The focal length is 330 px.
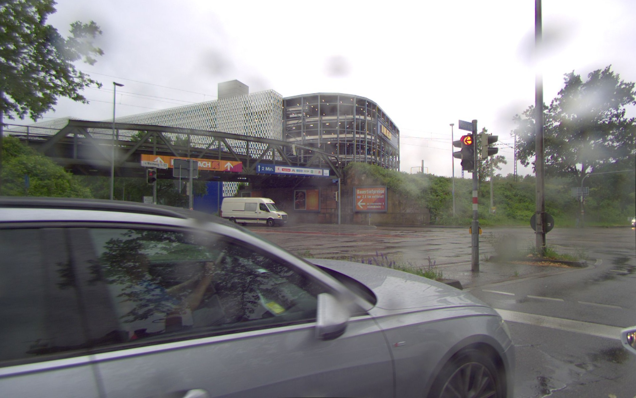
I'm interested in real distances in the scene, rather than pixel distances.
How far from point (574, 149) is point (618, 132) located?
5.44m

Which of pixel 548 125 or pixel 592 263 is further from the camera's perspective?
pixel 548 125

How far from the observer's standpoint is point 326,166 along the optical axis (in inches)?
1512

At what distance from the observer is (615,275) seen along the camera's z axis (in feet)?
23.0

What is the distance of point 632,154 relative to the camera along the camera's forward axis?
4748 centimetres

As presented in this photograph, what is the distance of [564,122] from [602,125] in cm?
426

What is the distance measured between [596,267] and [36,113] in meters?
16.5

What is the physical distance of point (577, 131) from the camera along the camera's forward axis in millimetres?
47036

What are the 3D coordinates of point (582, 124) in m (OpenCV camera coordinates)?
(36.29, -10.20, 45.24)

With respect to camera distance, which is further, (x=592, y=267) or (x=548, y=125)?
(x=548, y=125)

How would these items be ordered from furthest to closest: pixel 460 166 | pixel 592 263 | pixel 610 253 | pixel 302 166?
pixel 302 166, pixel 610 253, pixel 592 263, pixel 460 166

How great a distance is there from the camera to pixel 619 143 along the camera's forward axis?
1814 inches

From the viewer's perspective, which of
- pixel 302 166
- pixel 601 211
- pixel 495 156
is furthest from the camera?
pixel 601 211

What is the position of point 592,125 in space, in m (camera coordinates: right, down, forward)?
(38.62, -10.39, 46.36)

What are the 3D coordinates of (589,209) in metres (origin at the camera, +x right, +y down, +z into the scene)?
(43.35, 1.29, 52.62)

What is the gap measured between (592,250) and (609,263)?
2771 mm

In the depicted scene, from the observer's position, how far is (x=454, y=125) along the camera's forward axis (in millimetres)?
7734

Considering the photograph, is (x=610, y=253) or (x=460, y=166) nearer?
(x=460, y=166)

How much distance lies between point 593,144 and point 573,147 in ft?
12.6

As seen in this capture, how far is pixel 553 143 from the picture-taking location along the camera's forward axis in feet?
157

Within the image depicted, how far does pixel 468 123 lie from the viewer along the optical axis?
7825 millimetres

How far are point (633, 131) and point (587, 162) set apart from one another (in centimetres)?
807

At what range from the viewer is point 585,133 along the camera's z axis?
46856 millimetres
